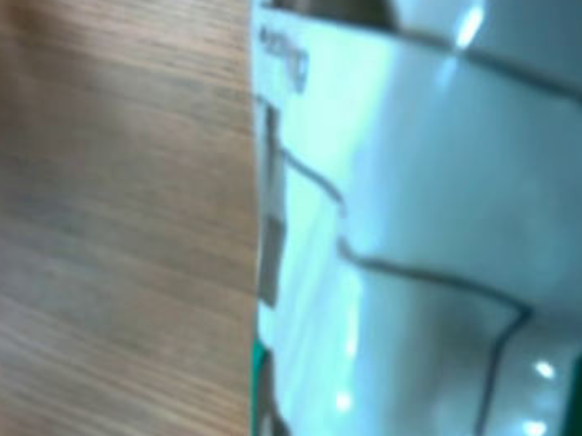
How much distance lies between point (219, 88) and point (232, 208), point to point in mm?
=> 46 millimeters
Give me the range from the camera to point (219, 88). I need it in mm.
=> 208 millimeters
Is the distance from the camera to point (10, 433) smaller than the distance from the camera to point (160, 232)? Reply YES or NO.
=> NO
